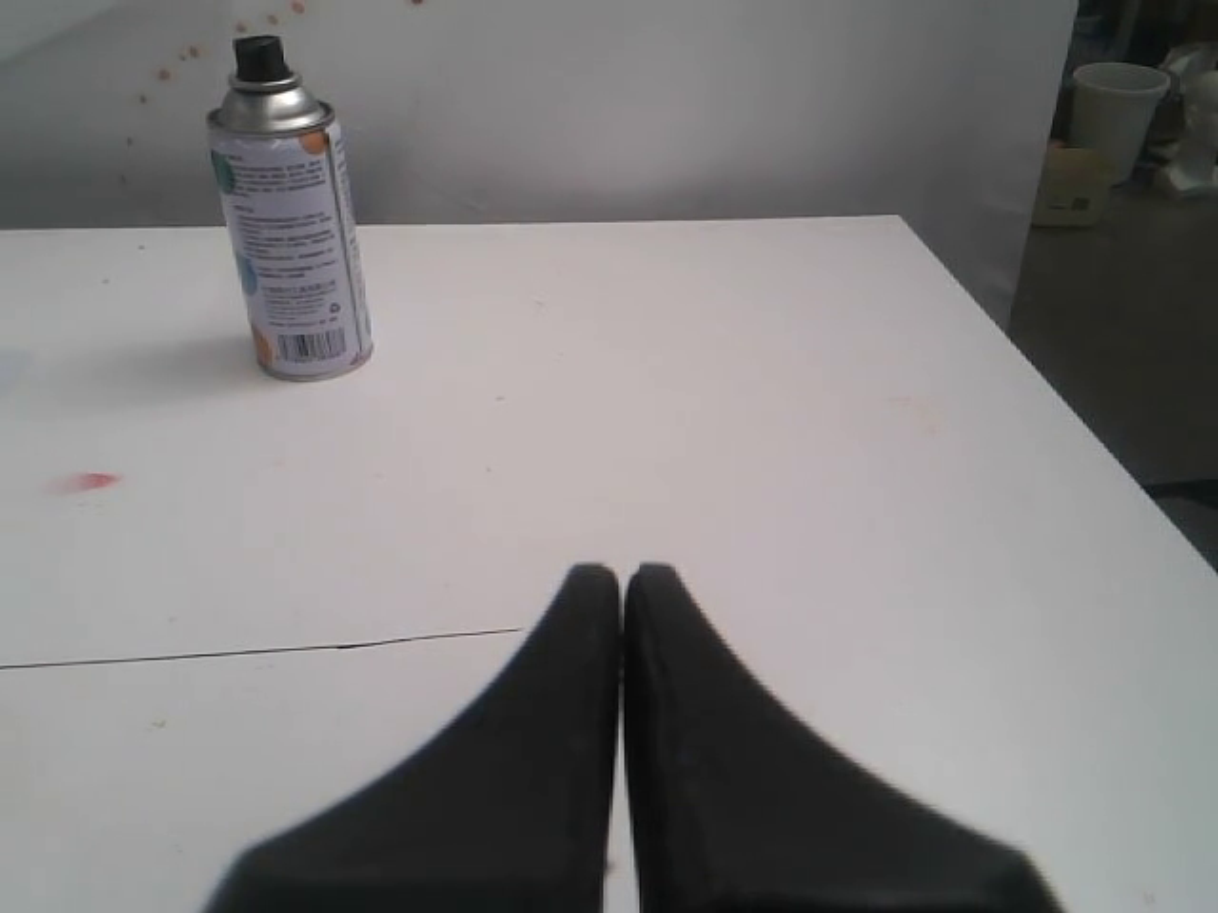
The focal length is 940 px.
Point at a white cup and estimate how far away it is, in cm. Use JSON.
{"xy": [1118, 96], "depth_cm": 277.9}
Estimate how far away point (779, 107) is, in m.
0.712
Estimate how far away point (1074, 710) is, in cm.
33.4
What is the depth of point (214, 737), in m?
0.316
